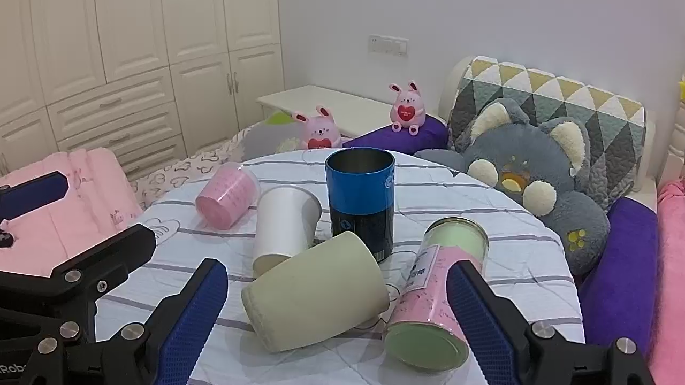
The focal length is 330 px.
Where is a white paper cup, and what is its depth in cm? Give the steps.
Position in the image: (289, 211)
Edge pixels: (256, 229), (314, 234)
Apparent span = √((314 − 256)² + (234 − 229)²) = 58 px
Physical span ≈ 5.8 cm
Depth = focal length × physical span / apparent span = 330 × 5.8 / 58 = 33.0 cm
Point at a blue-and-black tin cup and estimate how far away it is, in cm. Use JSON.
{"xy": [360, 175], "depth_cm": 28.4}
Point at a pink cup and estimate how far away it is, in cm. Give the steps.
Position in the image: (233, 189)
Edge pixels: (207, 221), (248, 169)
Apparent span = √((248 − 207)² + (221 − 169)²) = 66 px
Physical span ≈ 8.3 cm
Depth = focal length × physical span / apparent span = 330 × 8.3 / 66 = 41.5 cm
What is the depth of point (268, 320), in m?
0.22
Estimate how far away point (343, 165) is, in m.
0.33
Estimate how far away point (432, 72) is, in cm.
132.6
